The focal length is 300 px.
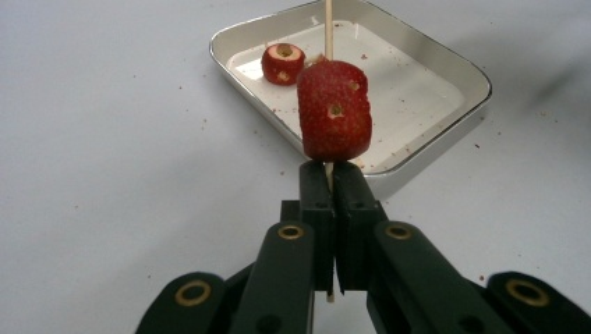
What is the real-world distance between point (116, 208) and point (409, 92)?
19.2cm

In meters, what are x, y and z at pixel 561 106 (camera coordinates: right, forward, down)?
(0.200, 0.226, -0.046)

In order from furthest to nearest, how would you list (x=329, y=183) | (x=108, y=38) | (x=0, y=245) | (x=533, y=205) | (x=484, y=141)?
(x=108, y=38) → (x=484, y=141) → (x=533, y=205) → (x=0, y=245) → (x=329, y=183)

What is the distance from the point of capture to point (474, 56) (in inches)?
10.15

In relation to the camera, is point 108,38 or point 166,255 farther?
point 108,38

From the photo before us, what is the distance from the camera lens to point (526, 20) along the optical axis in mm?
311

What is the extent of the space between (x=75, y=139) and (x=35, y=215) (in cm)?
4.5

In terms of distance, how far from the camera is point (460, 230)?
0.502 feet

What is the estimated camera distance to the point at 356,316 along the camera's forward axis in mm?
124

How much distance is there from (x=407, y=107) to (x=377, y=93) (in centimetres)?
2.3

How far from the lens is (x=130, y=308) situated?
0.117 meters

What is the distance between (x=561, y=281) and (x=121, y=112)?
24.6 cm

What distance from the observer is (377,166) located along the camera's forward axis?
0.169 meters

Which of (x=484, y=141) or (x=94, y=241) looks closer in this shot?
(x=94, y=241)

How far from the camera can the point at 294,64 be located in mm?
191

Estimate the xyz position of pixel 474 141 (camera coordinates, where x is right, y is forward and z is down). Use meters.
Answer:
(0.115, 0.194, -0.017)

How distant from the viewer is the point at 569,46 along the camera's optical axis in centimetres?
28.4

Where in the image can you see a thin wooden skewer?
(329, 27)
